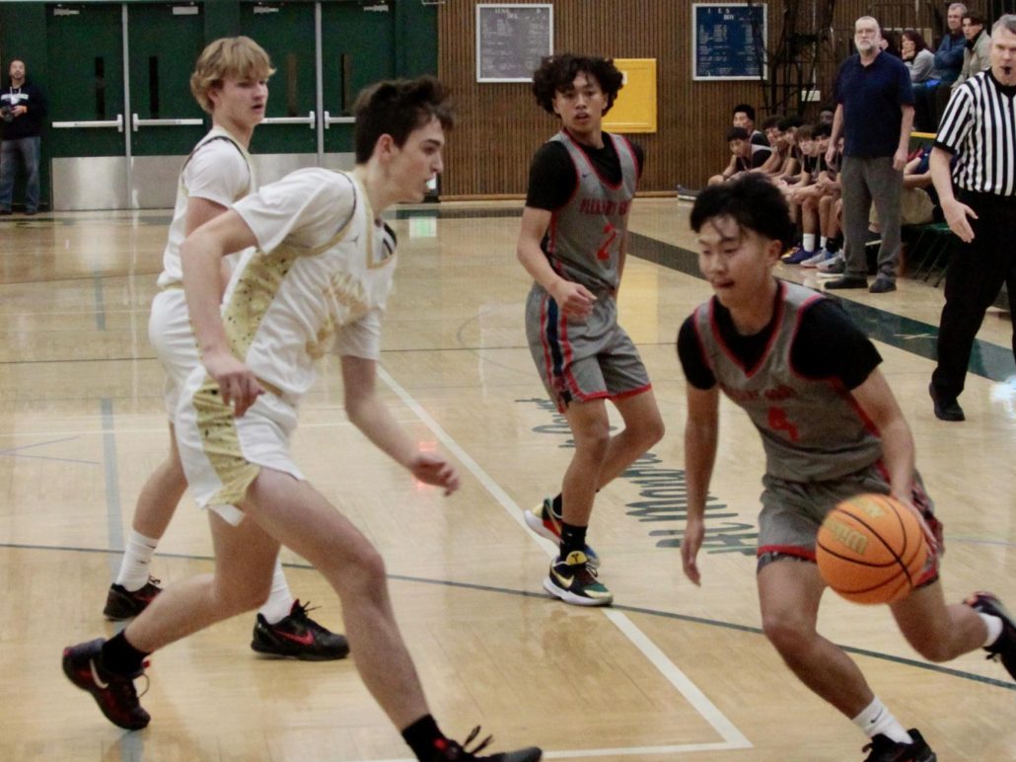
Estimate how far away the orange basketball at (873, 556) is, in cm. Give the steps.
Edge pixels: (815, 549), (930, 549)
Real span ≈ 25.4 cm
Span in pixels = 930 - 815 = 115 px
Focal length ≈ 1670 px
Distance = focal length * real span / span in pixels = 1670 * 25.4 / 115 = 368.9 cm
